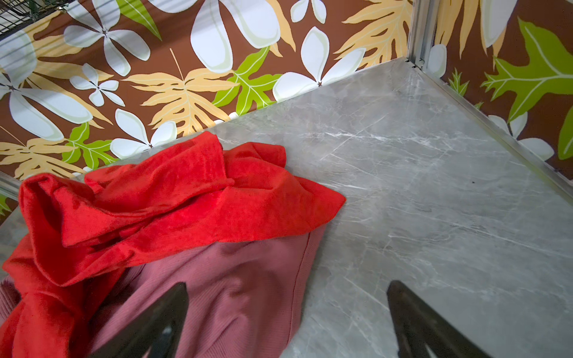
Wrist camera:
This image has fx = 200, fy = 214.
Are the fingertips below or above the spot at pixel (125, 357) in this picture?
The fingertips appear above the spot at pixel (125, 357) in the picture.
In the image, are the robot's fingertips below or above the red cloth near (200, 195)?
The robot's fingertips appear below the red cloth near (200, 195) in the image.
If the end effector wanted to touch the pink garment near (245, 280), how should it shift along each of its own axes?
The gripper should go 3.2cm left, 5.8cm down and 5.1cm forward.
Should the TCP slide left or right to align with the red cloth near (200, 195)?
Left, I think.
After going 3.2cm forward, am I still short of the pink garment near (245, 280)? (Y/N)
Y.
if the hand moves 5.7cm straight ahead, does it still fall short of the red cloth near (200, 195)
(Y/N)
Y.
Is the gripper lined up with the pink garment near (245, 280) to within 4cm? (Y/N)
N.
